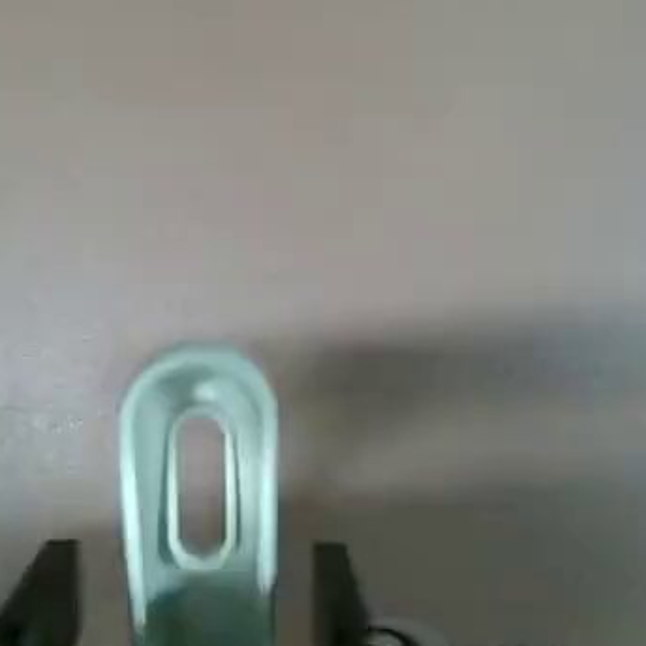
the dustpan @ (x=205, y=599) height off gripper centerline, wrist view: Down: 0.3 cm
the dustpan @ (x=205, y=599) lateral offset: Right: 0.2 cm
